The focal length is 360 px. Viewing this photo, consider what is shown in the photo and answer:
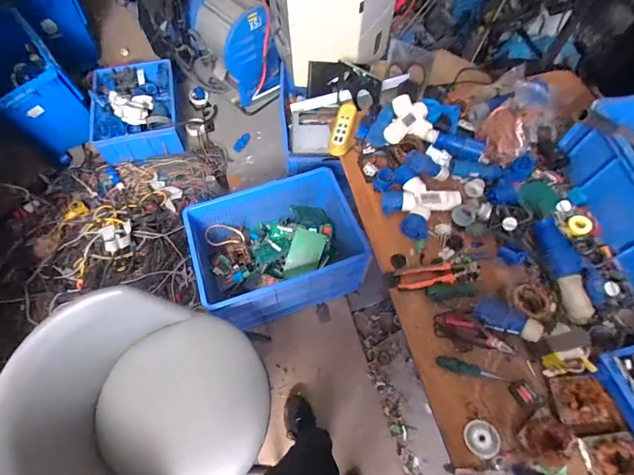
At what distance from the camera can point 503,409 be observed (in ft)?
2.488

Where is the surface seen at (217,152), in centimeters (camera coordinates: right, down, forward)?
(-55.7, -47.1, 194.9)

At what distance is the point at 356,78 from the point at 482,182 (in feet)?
2.235

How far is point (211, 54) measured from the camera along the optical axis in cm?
184.1

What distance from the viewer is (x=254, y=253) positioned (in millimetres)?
1513

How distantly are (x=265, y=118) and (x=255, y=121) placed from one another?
0.220 feet

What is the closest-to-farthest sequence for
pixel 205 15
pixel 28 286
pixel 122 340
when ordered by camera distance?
pixel 122 340 → pixel 28 286 → pixel 205 15

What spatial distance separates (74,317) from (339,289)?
0.961 meters

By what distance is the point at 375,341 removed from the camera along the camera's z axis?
61.63 inches

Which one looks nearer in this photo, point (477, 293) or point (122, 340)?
point (477, 293)

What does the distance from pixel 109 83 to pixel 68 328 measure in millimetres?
1537

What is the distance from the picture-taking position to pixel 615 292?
849mm

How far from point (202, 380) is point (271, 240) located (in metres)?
0.687

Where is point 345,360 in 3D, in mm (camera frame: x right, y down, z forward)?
(112, 499, 1468)

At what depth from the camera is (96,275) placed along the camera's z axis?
153.6 centimetres

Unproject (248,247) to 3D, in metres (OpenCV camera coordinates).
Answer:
(-0.299, 0.045, 1.528)

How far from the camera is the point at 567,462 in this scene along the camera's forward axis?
2.318 feet

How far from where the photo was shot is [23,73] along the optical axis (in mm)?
1949

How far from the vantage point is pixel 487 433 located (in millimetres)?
724

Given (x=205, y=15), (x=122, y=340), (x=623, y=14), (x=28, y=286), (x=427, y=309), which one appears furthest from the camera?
(x=205, y=15)

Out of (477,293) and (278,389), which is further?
(278,389)

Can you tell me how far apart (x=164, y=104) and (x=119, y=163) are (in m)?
0.384

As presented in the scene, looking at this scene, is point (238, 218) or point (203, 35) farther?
point (203, 35)
